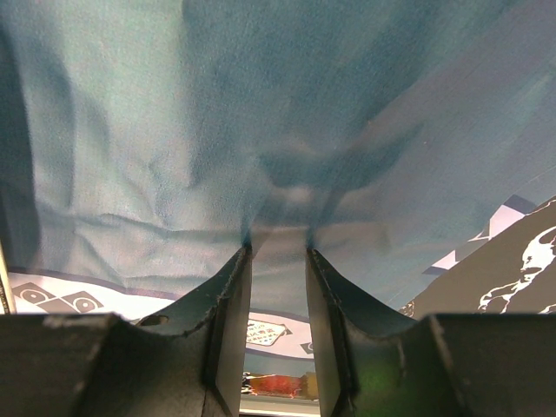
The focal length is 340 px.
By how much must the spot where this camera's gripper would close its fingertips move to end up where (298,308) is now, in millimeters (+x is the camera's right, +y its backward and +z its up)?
(11, -40, -34)

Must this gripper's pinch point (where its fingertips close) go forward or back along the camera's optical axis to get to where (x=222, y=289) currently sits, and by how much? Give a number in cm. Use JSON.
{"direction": "back", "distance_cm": 5.2}

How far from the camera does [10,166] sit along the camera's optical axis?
0.12 meters

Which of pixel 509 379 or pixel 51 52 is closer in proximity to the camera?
pixel 509 379

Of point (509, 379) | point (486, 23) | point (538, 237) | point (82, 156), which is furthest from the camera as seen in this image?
point (538, 237)

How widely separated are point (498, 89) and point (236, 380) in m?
0.12

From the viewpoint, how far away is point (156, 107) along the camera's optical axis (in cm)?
10.2

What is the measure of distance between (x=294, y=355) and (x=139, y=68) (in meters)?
0.20

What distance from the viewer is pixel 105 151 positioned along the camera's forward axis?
0.11 m

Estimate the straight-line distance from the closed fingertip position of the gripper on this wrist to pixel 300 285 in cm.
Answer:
3.2

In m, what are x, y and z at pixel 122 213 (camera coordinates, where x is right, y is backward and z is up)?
(-0.062, -0.132, 0.000)

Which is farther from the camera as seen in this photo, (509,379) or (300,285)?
(300,285)

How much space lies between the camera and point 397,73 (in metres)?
0.10

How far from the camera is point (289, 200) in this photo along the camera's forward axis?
5.16 inches

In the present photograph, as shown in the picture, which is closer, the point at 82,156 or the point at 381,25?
the point at 381,25

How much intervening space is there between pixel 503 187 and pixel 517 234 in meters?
0.04

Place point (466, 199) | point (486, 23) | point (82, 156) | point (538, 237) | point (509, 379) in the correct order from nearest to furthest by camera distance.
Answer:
point (509, 379), point (486, 23), point (82, 156), point (466, 199), point (538, 237)

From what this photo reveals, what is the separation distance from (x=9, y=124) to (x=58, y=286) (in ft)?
0.29

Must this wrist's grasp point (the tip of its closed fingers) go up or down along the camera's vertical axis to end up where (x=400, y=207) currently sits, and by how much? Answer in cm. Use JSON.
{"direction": "up", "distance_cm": 2.1}

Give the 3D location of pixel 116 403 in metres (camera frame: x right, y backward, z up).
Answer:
(-0.018, -0.037, -0.021)

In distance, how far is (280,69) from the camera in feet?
0.32

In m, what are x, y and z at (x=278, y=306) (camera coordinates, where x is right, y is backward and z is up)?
(-0.002, -0.186, -0.051)

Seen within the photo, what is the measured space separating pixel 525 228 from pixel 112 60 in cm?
17.3

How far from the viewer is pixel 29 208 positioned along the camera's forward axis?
0.421ft

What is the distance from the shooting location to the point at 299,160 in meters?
0.12

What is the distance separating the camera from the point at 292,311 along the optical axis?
19.1cm

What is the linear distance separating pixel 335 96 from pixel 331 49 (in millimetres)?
14
